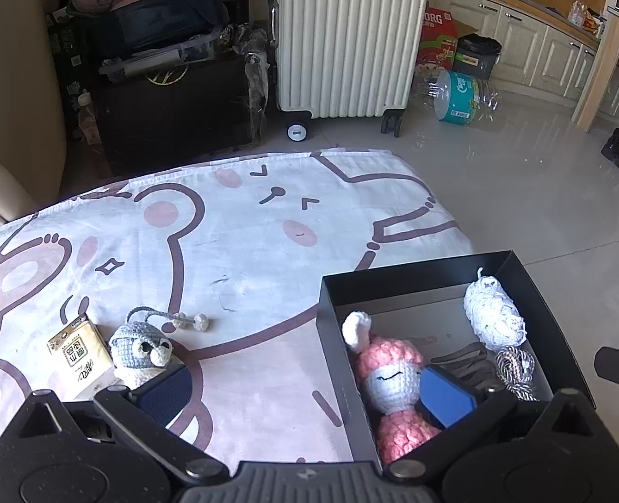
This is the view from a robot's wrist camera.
[INFO] camera range to the black box at pixel <422, 275>: 29.4 centimetres
[INFO] camera range to the spot at <599, 285>: 60.4 centimetres
[INFO] camera range to the tissue packet at pixel <77, 355>: 24.4 centimetres
[INFO] camera range to the grey crocheted mouse at pixel <142, 349>: 23.3 centimetres
[INFO] camera range to the bear-print cloth at pixel <232, 245>: 37.2 centimetres
[INFO] camera range to the pink crocheted doll at pixel <392, 377>: 21.5 centimetres
